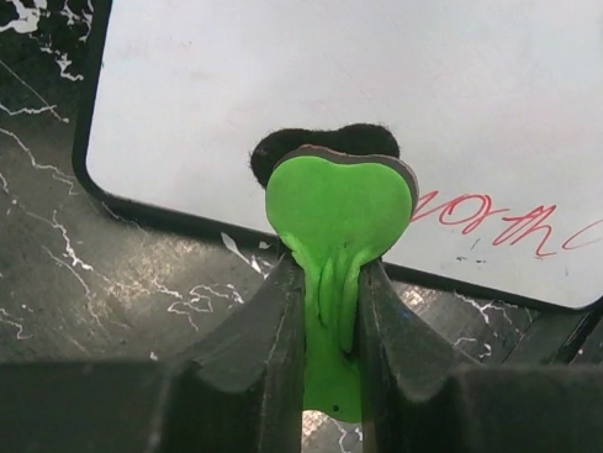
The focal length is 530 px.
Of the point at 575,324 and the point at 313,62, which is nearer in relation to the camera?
the point at 313,62

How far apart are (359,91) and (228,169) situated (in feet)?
0.23

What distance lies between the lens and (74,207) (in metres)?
0.27

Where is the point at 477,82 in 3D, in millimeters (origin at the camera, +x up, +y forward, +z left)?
(62, 222, -76)

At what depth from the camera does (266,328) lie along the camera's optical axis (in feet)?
0.31

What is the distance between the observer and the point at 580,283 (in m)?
0.29

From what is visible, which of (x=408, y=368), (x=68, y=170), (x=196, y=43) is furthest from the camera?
(x=68, y=170)

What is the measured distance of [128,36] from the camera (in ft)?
0.70

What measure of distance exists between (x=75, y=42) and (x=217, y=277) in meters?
0.15

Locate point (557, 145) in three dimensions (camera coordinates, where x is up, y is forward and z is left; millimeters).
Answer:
(38, 240, -120)

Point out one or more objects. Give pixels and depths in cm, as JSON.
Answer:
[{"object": "green eraser", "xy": [338, 207], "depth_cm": 12.4}, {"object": "red writing", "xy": [498, 224], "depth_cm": 26.9}, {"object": "whiteboard", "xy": [444, 53], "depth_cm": 21.5}]

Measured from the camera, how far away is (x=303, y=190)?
12.4cm

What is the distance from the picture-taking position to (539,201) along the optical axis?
0.851ft

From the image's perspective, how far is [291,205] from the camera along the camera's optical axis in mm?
124

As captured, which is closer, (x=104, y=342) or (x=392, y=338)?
(x=392, y=338)

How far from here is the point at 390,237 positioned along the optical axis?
125 millimetres

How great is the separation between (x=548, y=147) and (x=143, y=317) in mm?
210

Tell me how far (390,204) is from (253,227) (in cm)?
16.0
